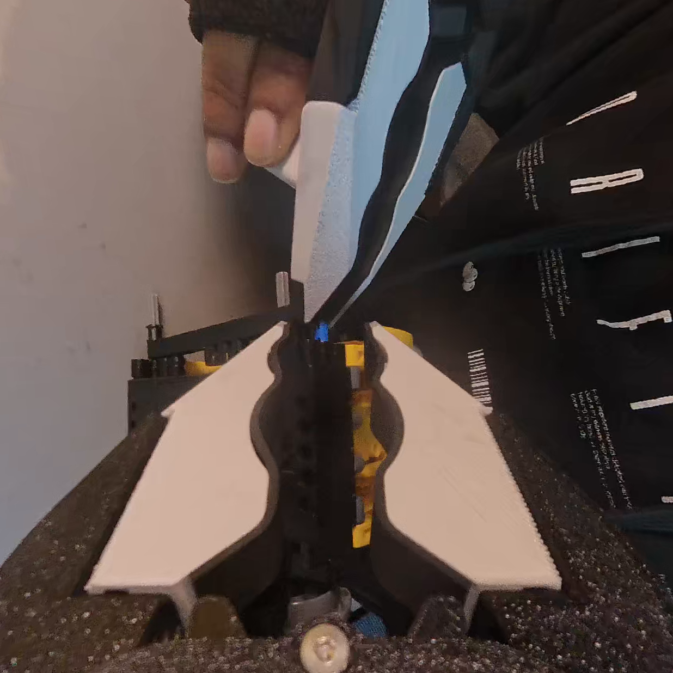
the point at x=469, y=151/the point at x=658, y=593 closer to camera - The point at x=658, y=593
distance between the point at x=12, y=26 and the point at x=202, y=182 - 88 mm
the point at x=12, y=26 observed depth - 176 mm
greater camera distance (the point at x=357, y=388, the point at x=202, y=182) - The point at x=202, y=182
viewer distance to the point at x=395, y=390 - 103 mm
the point at x=100, y=456 depth from viewpoint - 194 mm
the point at x=100, y=456 ↔ the point at x=469, y=151 distance - 371 mm
